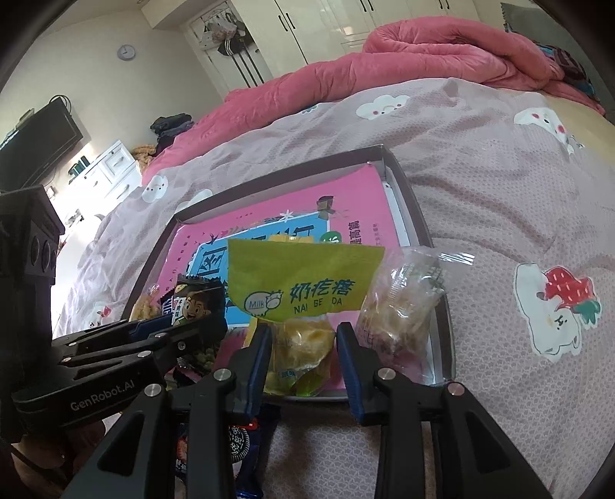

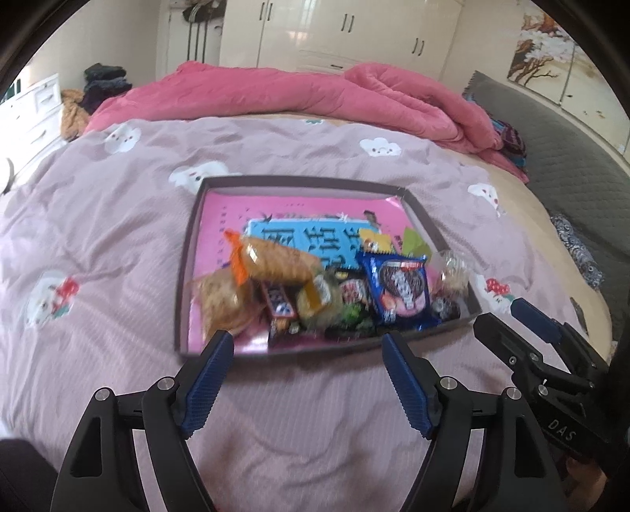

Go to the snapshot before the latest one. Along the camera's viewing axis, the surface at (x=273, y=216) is 25.2 cm out.
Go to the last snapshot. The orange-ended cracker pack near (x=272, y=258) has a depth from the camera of 18.6 cm.
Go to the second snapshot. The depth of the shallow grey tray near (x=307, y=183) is 32.0 cm.
